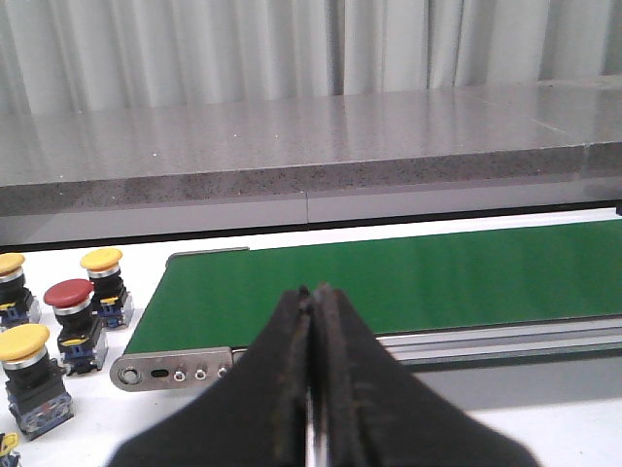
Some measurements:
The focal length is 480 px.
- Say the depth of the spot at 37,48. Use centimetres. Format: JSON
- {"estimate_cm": 103.5}
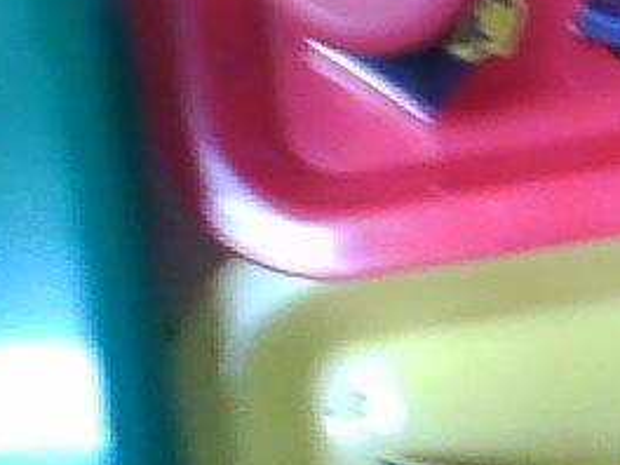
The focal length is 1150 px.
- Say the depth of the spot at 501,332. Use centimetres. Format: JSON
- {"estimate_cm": 25.3}
